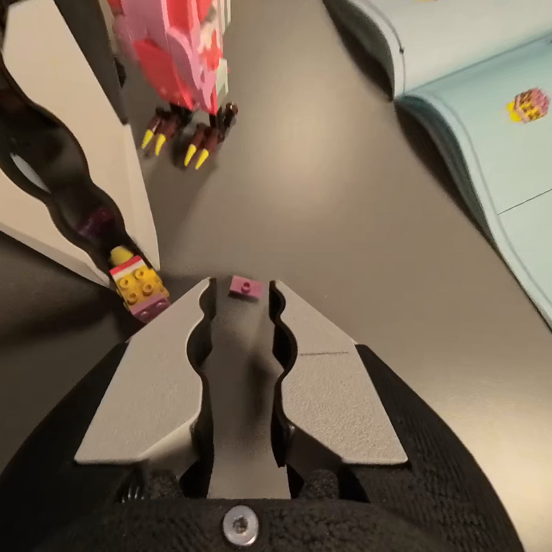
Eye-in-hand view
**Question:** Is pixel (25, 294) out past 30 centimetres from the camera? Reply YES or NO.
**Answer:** NO

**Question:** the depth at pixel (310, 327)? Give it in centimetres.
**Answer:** 10.3 centimetres

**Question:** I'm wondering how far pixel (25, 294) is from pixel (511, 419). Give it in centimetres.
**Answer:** 25.1 centimetres

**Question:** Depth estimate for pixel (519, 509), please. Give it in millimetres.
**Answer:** 143 millimetres

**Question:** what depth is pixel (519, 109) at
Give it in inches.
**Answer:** 7.8 inches

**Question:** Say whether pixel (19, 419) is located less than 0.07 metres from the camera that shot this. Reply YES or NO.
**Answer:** NO

